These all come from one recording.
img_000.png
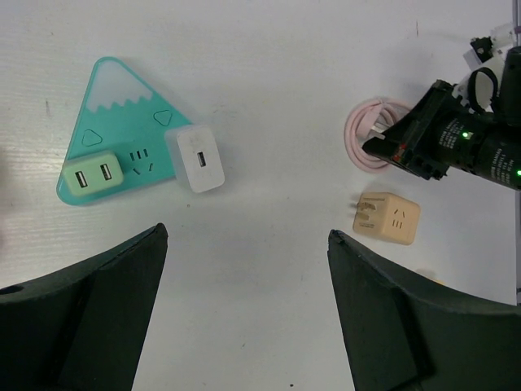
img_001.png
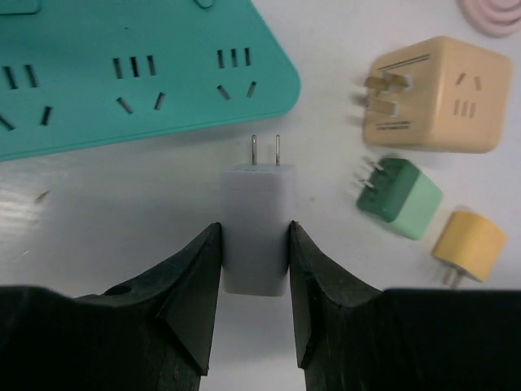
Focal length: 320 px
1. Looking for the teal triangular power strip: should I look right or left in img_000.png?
left
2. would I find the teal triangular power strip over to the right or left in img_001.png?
left
